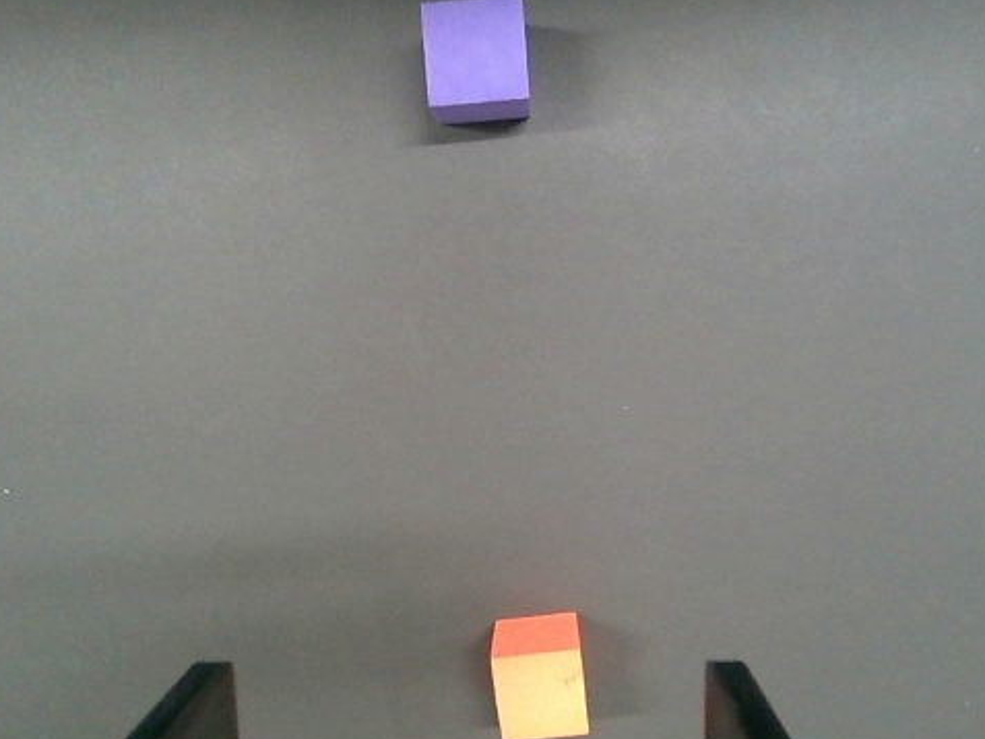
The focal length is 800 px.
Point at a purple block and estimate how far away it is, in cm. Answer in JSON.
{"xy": [475, 58], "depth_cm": 47.9}
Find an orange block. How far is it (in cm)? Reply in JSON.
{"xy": [535, 651], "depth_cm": 54.7}
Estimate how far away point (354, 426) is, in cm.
57.7
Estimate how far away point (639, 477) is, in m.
0.575
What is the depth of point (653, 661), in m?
0.599
